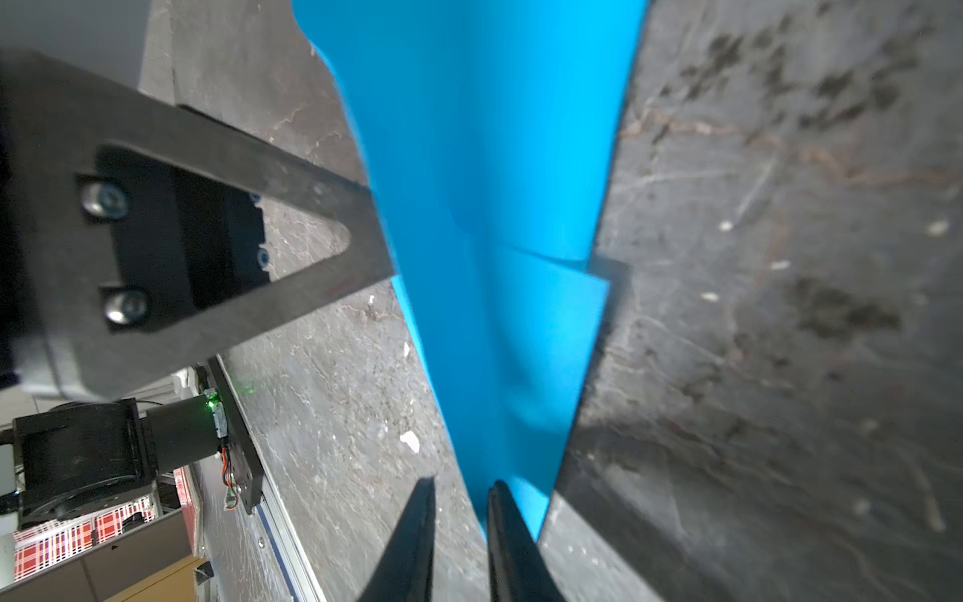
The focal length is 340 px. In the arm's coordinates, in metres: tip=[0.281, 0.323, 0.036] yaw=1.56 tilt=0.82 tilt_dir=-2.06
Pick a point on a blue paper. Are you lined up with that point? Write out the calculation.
Blue paper: pixel (539, 67)
Going straight down, the gripper lands at: (474, 482)
Offset right in the image ≈ 0.018 m
Offset up in the image ≈ 0.101 m
Image right, in the arm's axes = (cos(yaw), sin(yaw)) = (cos(1.56), sin(1.56)) = (0.011, 1.000)
Image up, in the arm's axes = (-sin(yaw), cos(yaw)) = (-1.000, 0.011)
Move = offset right · image right + offset up · image up = 0.018 · (0.011, 1.000) + 0.101 · (-1.000, 0.011) = (-0.101, 0.019) m
New position = tip + move = (0.281, 0.323) + (-0.101, 0.019) = (0.180, 0.342) m
Distance to move = √((-0.101)² + 0.019²) = 0.103 m
Lined up (within 0.02 m)? 0.103 ≥ 0.02, so no
